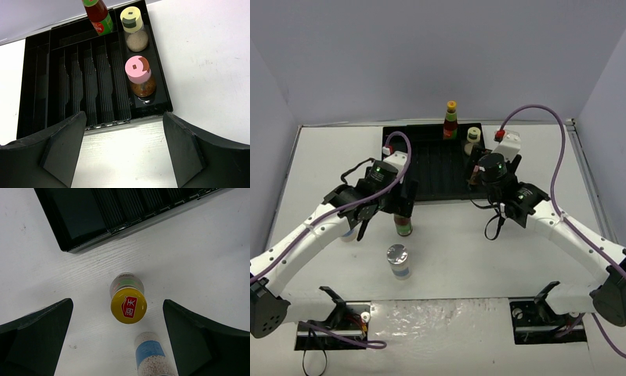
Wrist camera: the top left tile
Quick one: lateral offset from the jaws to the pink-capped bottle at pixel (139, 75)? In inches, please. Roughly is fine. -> right by 1in
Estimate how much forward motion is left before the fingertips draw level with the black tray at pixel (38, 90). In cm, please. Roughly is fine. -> approx. 23cm
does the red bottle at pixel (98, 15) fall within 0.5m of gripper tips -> yep
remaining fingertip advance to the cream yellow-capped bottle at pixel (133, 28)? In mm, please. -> approx. 260mm
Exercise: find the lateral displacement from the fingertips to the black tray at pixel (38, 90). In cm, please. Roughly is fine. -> left by 26cm
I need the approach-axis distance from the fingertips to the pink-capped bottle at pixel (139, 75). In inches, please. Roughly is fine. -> approx. 5in
